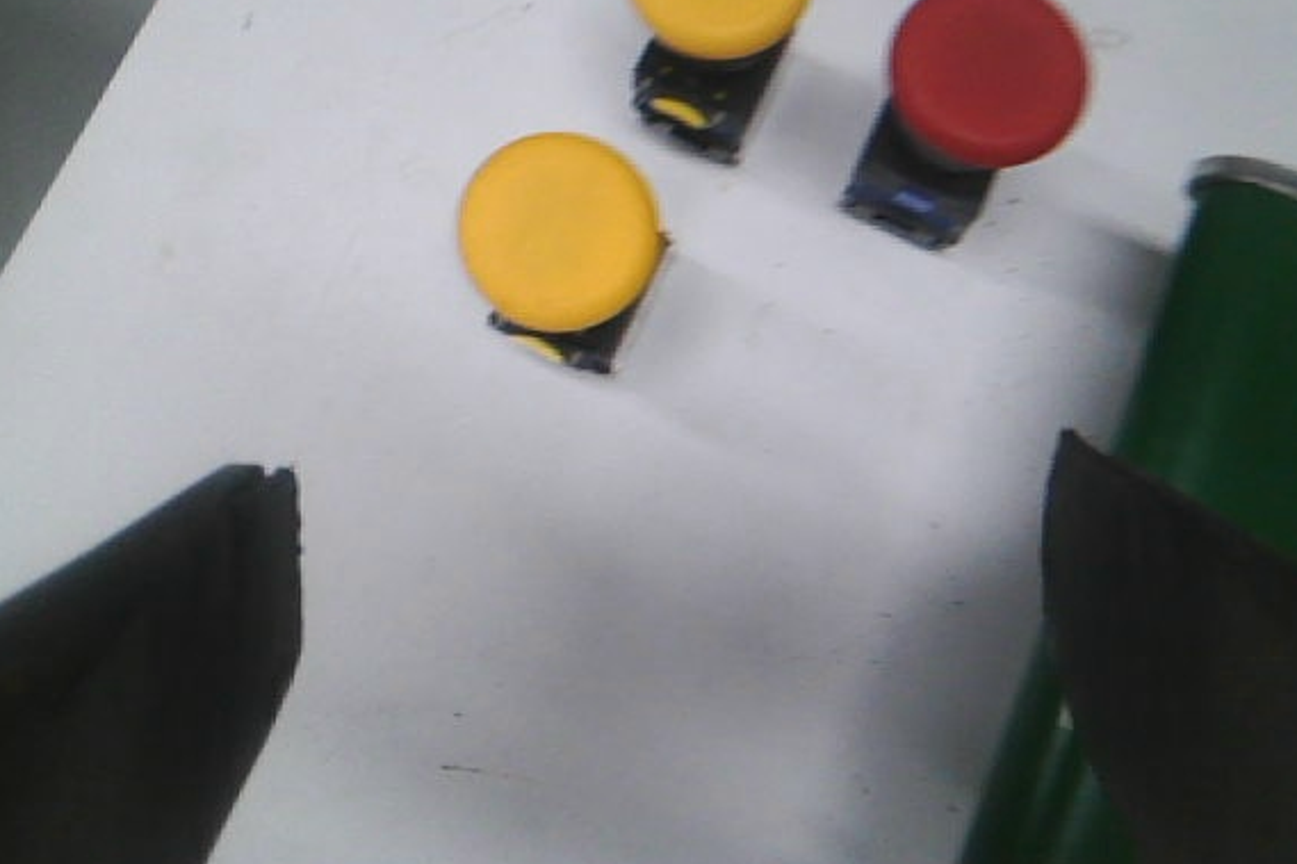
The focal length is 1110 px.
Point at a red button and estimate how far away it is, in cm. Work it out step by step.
Location: (988, 64)
Edges: (892, 72), (1086, 72)
Span in pixels = 1086 − 892 = 194 px
Real span ≈ 3.7 cm
Depth = focal length × real span ÷ span in pixels = 1110 × 3.7 ÷ 194 = 21.2 cm
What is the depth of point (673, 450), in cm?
27.2
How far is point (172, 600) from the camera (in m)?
0.080
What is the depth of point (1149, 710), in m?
0.086
